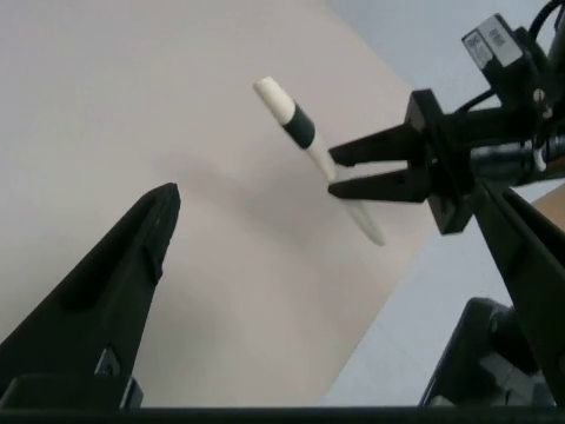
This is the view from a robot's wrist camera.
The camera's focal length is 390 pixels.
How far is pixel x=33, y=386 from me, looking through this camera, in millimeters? 65 millimeters
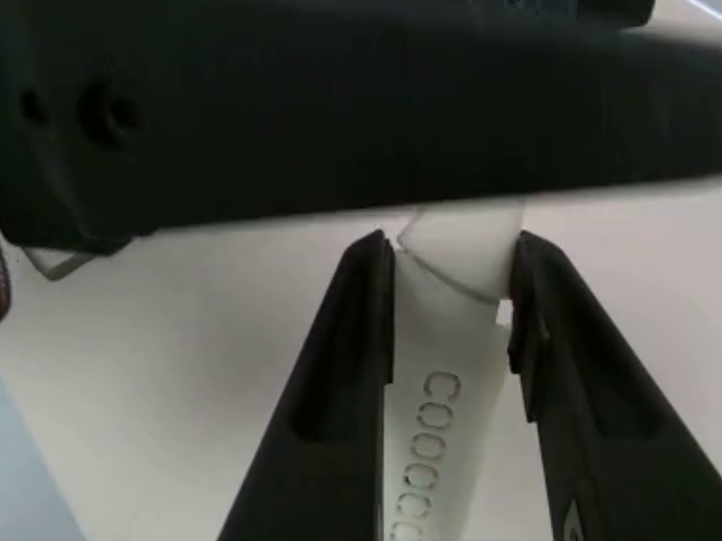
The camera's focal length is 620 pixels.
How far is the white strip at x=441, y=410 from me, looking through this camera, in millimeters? 126 millimeters
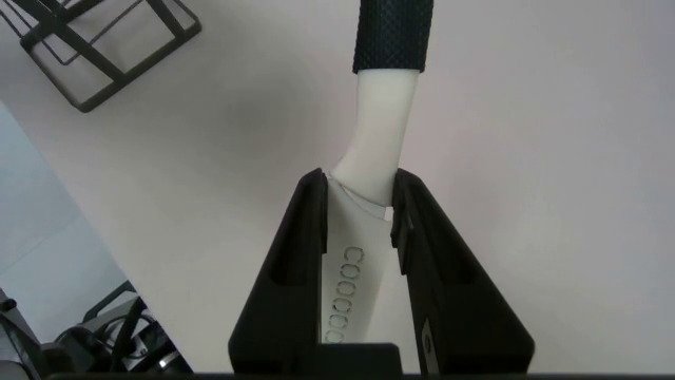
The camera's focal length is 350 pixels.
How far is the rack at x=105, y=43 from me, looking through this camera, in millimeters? 352 millimeters
